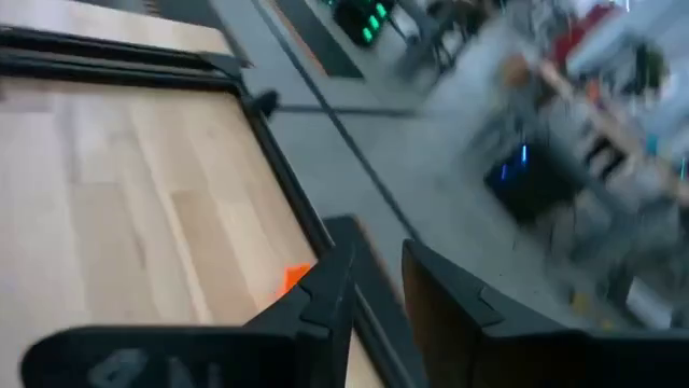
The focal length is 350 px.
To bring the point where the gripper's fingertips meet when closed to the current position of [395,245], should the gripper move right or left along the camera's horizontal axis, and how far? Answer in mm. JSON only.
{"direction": "right", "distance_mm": 261}

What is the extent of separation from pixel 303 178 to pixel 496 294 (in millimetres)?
1754

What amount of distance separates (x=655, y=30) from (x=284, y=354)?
13.402ft

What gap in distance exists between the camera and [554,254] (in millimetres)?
2645

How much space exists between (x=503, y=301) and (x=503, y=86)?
4.28 meters

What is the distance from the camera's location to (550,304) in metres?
2.22

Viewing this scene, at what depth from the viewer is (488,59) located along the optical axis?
3.79 meters

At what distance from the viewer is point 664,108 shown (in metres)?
2.75

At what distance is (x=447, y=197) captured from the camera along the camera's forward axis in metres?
2.40

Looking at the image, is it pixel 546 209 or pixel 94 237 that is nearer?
pixel 94 237

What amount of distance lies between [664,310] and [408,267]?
12.148ft

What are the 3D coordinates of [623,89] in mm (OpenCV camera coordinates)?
(2309, -848, 2837)

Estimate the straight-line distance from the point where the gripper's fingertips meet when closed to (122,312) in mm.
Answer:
307

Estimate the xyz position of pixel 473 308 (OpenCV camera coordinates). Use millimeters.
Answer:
(24, 21, 63)

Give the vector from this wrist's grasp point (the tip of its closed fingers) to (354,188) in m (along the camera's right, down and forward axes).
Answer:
(0.047, -0.045, 1.858)

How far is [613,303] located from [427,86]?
7.842ft

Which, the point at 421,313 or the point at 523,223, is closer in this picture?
the point at 421,313

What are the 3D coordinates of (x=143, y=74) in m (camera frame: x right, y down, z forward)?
(-0.280, -0.164, 0.480)

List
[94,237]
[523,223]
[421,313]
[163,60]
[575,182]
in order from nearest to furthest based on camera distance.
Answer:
1. [421,313]
2. [94,237]
3. [163,60]
4. [575,182]
5. [523,223]

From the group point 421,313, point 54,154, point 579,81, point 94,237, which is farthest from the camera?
point 579,81

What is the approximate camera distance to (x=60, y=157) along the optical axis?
1.215ft

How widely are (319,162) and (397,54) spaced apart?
7.295ft

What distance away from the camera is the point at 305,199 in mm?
490

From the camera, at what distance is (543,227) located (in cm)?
271.5

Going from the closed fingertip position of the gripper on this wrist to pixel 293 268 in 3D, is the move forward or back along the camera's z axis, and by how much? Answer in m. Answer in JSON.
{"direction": "forward", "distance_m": 0.290}

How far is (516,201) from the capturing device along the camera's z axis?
262.4 centimetres

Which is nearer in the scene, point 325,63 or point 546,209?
point 546,209
